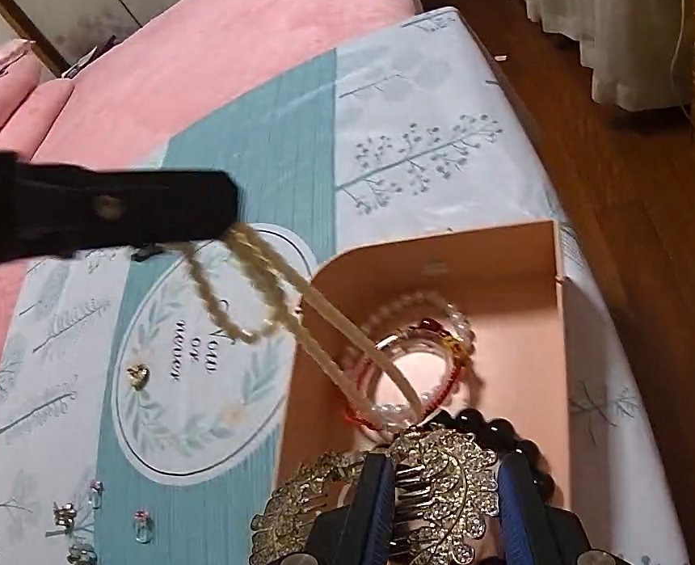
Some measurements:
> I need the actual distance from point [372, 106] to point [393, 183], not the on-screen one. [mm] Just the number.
107
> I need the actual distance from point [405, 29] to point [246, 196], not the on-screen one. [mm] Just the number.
245
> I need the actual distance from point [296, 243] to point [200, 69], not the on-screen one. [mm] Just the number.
902
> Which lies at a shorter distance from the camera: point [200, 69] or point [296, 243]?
point [296, 243]
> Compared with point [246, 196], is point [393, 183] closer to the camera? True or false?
true
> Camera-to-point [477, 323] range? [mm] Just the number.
255
